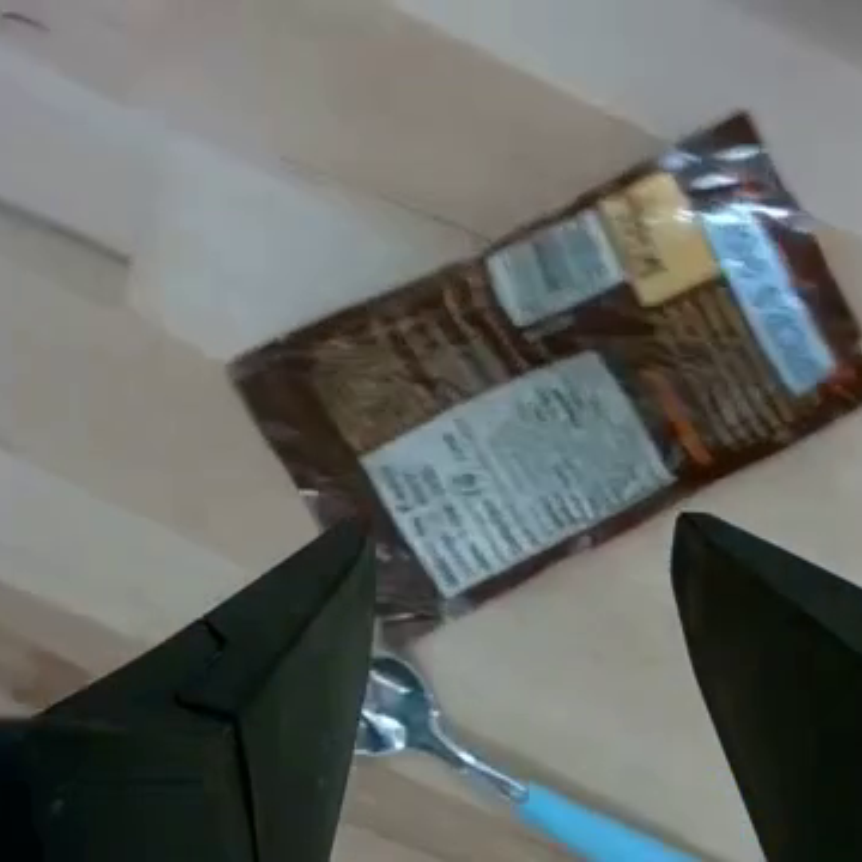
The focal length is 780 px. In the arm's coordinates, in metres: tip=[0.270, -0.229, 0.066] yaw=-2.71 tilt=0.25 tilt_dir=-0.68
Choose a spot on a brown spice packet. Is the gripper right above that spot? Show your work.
Brown spice packet: pixel (523, 398)
Going straight down, the gripper lands at: (549, 467)
Offset right in the image ≈ -0.006 m
Offset up in the image ≈ 0.016 m
Image right, in the arm's axes = (cos(yaw), sin(yaw)) = (cos(-2.71), sin(-2.71)) = (-0.908, -0.418)
Image up, in the arm's axes = (-sin(yaw), cos(yaw)) = (0.418, -0.908)
Move = offset right × image right + offset up × image up = -0.006 × (-0.908, -0.418) + 0.016 × (0.418, -0.908) = (0.012, -0.012) m
New position = tip + move = (0.270, -0.229) + (0.012, -0.012) = (0.282, -0.241) m
Length of the move = √(0.012² + (-0.012)²) = 0.017 m
Lined up (within 0.02 m)? 0.017 < 0.02, so yes
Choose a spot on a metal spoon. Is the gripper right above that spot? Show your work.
Metal spoon: pixel (401, 714)
Going straight down, the gripper lands at: (549, 467)
Offset right in the image ≈ -0.036 m
Offset up in the image ≈ -0.067 m
Image right, in the arm's axes = (cos(yaw), sin(yaw)) = (cos(-2.71), sin(-2.71)) = (-0.908, -0.418)
Image up, in the arm's axes = (-sin(yaw), cos(yaw)) = (0.418, -0.908)
Move = offset right × image right + offset up × image up = -0.036 × (-0.908, -0.418) + (-0.067) × (0.418, -0.908) = (0.005, 0.076) m
New position = tip + move = (0.270, -0.229) + (0.005, 0.076) = (0.275, -0.153) m
Length of the move = √(0.005² + 0.076²) = 0.076 m
Lined up (within 0.02 m)? 0.076 ≥ 0.02, so no
